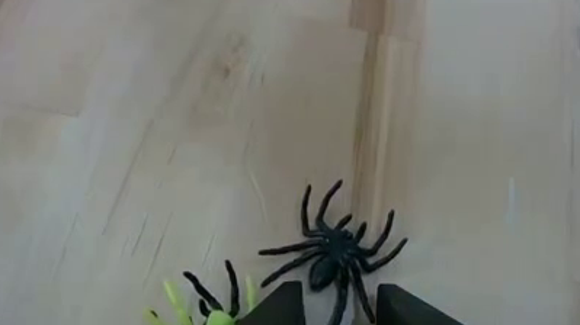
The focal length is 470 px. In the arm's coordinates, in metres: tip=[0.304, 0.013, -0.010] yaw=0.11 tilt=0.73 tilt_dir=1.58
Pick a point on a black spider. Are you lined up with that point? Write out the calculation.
Black spider: pixel (333, 253)
Spot straight below the gripper: (340, 304)
Error right in the image ~ -0.001 m
Error up in the image ~ 0.012 m
Image right, in the arm's axes = (cos(yaw), sin(yaw)) = (cos(0.11), sin(0.11)) = (0.994, 0.110)
Image up, in the arm's axes = (-sin(yaw), cos(yaw)) = (-0.110, 0.994)
Move = error right * image right + error up * image up = -0.001 * (0.994, 0.110) + 0.012 * (-0.110, 0.994) = (-0.002, 0.012) m
New position = tip + move = (0.304, 0.013) + (-0.002, 0.012) = (0.302, 0.025) m
Length of the move = sqrt((-0.002)**2 + 0.012**2) = 0.012 m
Lined up (within 0.02 m)? 0.012 < 0.02, so yes
